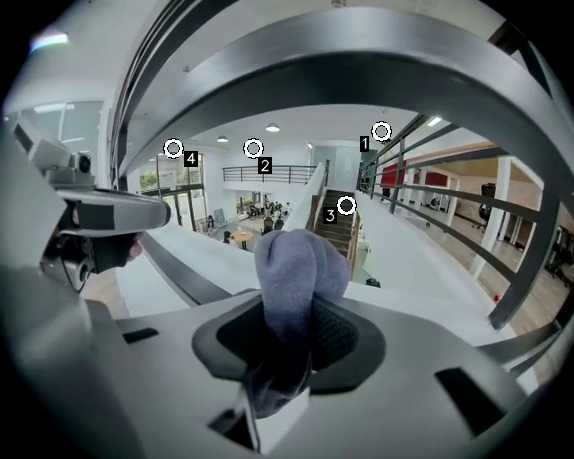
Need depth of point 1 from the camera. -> 14.5 feet
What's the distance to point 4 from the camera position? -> 18.3 feet
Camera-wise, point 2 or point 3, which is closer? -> Point 3
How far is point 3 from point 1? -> 12.3 feet
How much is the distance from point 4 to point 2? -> 15.0 feet
